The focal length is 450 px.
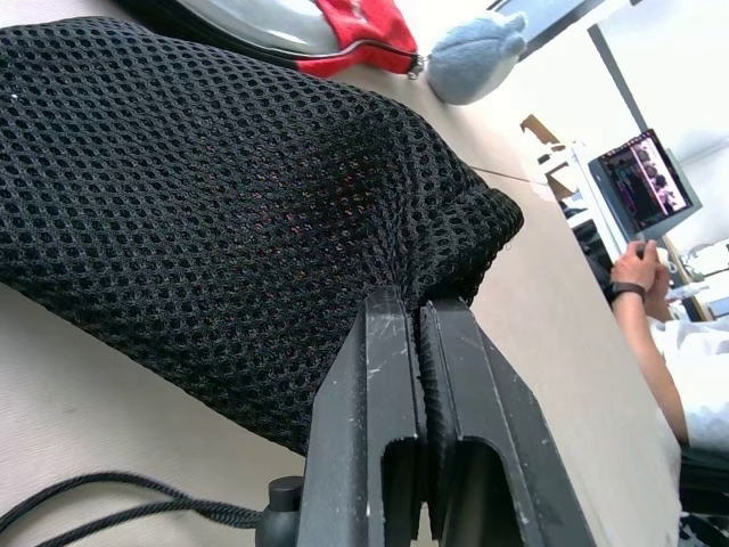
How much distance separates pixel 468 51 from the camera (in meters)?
0.367

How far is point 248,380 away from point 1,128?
2.99 inches

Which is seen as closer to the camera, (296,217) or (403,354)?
(403,354)

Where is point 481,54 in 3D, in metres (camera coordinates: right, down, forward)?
(0.095, -0.181, 0.365)

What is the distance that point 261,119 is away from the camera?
0.117 meters

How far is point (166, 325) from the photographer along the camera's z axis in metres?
0.092

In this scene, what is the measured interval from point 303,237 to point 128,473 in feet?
0.220

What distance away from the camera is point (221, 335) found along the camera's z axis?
0.094m

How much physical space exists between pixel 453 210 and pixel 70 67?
9.8 centimetres

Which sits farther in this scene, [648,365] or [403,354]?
[648,365]

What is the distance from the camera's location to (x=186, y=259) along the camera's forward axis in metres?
0.099

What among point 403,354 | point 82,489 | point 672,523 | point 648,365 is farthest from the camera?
point 648,365

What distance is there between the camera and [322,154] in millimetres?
112

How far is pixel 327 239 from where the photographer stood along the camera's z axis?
106 mm

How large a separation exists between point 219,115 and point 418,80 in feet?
1.024

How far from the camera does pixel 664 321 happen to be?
836 millimetres

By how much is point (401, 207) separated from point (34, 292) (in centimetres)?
7.9

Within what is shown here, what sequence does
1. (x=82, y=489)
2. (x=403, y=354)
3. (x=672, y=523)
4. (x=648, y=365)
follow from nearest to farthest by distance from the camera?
(x=403, y=354) → (x=82, y=489) → (x=672, y=523) → (x=648, y=365)

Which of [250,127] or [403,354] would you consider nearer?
[403,354]

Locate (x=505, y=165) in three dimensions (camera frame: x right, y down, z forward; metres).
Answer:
(0.151, -0.118, 0.484)

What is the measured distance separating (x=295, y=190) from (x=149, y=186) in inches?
1.33

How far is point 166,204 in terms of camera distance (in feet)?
0.342

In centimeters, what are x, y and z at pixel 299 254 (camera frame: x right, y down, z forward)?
(-1.5, -0.5, 10.4)
